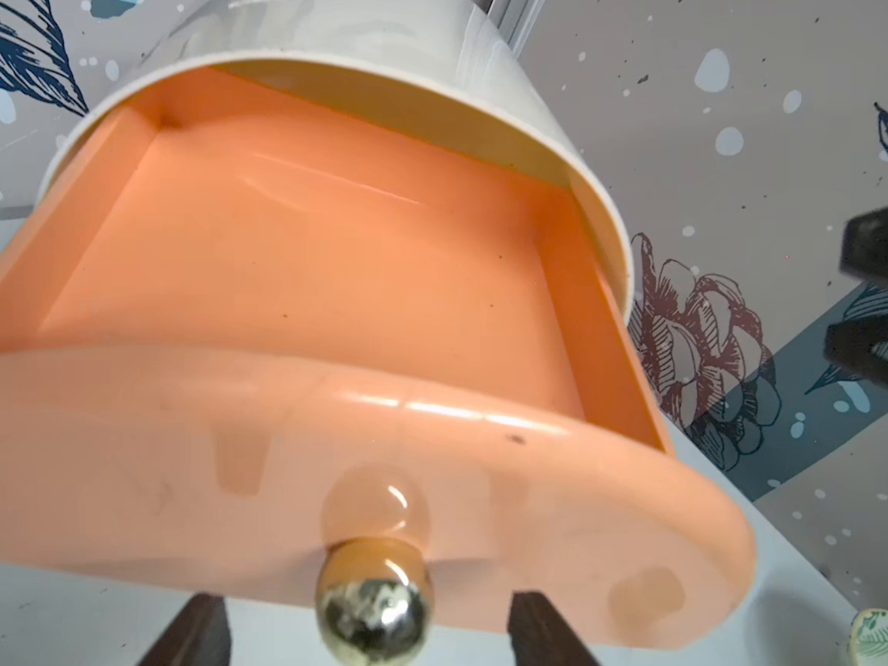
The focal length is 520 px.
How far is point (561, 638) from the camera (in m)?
0.079
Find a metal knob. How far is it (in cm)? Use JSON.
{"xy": [374, 588], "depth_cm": 9.4}
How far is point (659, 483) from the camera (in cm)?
8.8
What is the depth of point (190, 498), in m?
0.089
